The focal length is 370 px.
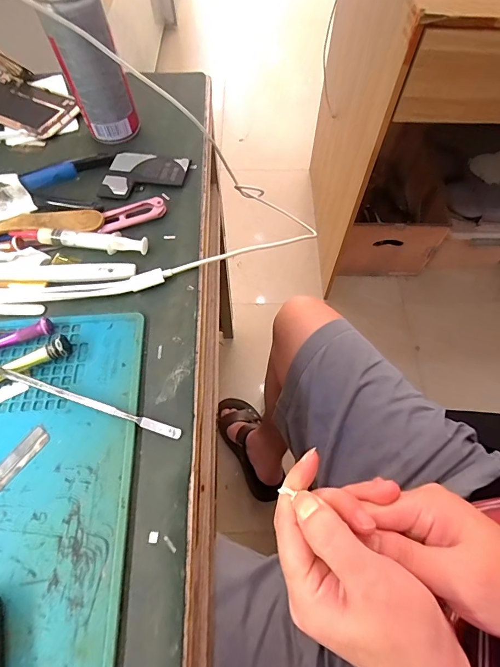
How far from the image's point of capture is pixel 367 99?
72.0 centimetres

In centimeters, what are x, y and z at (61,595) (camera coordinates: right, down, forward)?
(-10.2, 14.0, 22.6)

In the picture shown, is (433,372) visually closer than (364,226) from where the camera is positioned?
No

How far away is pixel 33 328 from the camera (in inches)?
11.05

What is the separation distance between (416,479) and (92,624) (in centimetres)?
35.9

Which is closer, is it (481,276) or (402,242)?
(402,242)

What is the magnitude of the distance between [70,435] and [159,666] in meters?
0.13

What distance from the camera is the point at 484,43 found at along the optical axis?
1.524 feet

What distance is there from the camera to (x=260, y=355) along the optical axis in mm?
1117

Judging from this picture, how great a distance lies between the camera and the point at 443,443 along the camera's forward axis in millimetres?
457

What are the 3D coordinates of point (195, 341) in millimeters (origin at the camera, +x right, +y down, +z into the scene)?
(-41, 4, 285)

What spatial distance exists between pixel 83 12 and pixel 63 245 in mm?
185

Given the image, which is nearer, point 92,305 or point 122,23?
point 92,305

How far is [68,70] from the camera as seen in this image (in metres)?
0.30

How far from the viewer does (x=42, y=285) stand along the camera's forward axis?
299 mm

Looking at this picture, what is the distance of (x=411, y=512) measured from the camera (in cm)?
24.2

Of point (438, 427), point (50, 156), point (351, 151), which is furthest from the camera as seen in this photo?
point (351, 151)

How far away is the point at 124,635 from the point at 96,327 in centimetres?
18.3

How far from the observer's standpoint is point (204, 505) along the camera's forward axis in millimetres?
383

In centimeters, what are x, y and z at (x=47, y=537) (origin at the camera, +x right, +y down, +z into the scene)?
(-11.7, 11.6, 23.6)

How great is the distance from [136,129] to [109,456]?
319mm

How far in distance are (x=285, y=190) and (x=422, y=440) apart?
1.11m

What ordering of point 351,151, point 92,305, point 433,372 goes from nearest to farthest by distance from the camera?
1. point 92,305
2. point 351,151
3. point 433,372
